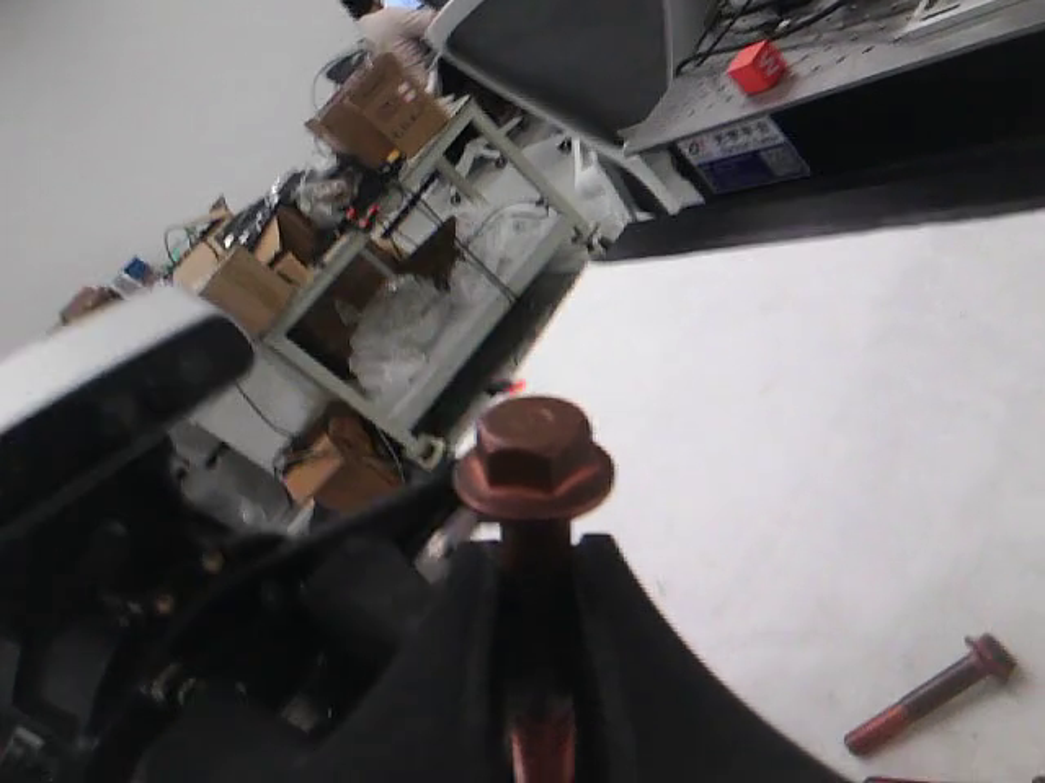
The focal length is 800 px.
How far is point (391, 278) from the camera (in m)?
3.419
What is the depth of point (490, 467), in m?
0.100
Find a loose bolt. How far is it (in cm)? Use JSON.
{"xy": [931, 702], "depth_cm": 32.9}
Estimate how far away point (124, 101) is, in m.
3.971
